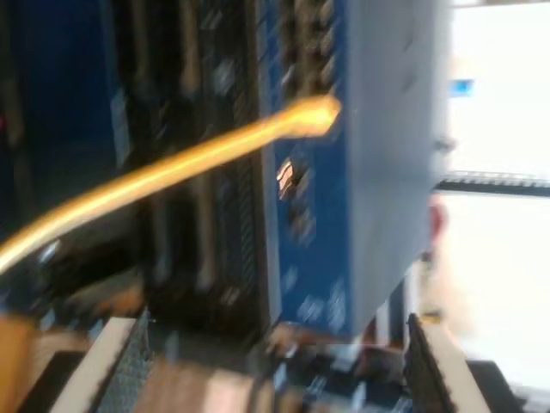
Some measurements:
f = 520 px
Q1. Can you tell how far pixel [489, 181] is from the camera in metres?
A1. Around 0.95m

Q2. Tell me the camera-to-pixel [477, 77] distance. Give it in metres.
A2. Around 1.58m

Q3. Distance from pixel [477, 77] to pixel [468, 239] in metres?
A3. Around 0.51m

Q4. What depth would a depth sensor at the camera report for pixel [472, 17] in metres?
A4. Around 1.56m

